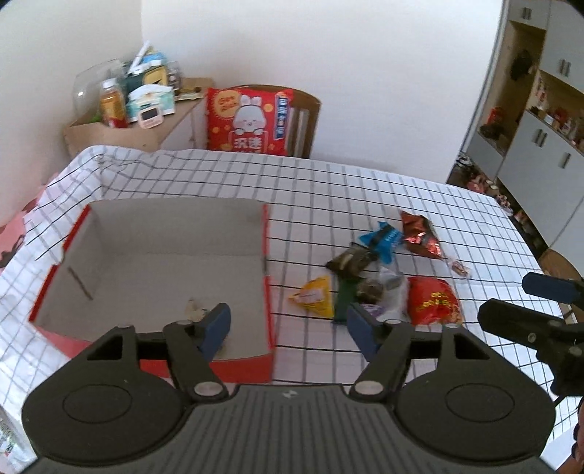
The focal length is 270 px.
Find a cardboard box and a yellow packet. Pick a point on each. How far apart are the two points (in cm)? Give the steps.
Cardboard box: pixel (137, 264), depth ≈ 38.3 cm
Yellow packet: pixel (313, 296), depth ≈ 35.4 cm
Gap across the image ≈ 27.4 cm
Depth gap = 38.3 - 35.4 = 2.9 cm
Distance = √(gap across the image² + depth gap²) = √(27.4² + 2.9²) = 27.6 cm
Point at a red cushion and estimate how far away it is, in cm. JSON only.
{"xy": [246, 120], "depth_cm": 100.0}
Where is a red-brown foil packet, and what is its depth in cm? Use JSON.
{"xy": [420, 239], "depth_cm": 43.3}
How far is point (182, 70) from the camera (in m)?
0.969
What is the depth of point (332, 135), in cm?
120.7
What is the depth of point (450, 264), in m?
0.450
